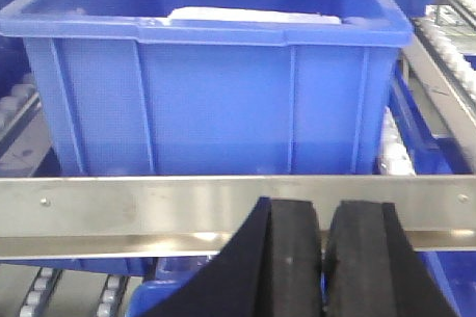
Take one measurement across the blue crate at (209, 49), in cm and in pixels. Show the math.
Physical size ≈ 32.3 cm
Edges: (26, 49), (399, 49)
Size in the image = 399 - 26 = 373 px
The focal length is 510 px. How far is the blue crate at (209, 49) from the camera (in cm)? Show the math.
Distance from the camera = focal length × physical size / size in the image = 510 × 32.3 / 373 = 44.2 cm
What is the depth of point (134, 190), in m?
0.453
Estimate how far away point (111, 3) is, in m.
0.659
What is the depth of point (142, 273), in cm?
117.7
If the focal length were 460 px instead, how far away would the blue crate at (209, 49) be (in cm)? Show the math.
Distance from the camera = focal length × physical size / size in the image = 460 × 32.3 / 373 = 39.8 cm
